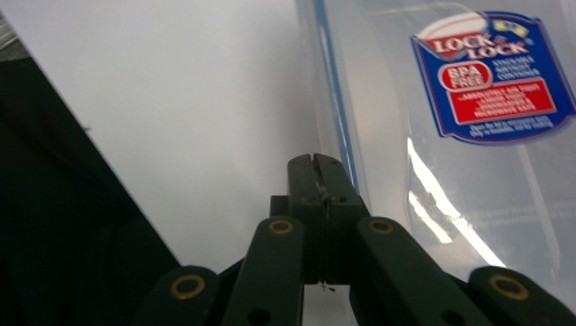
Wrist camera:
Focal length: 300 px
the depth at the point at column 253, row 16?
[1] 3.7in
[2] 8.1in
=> [2]
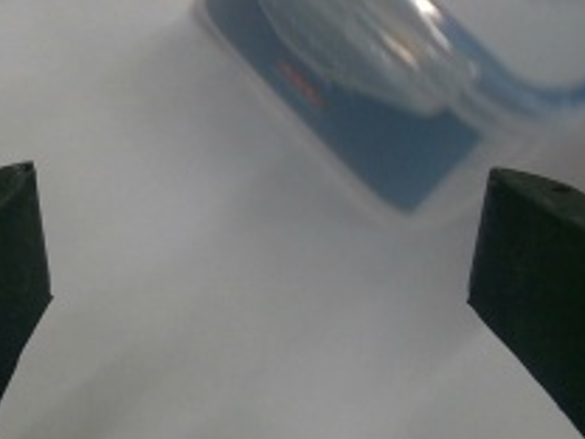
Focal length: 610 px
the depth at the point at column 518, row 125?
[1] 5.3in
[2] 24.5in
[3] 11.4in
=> [1]
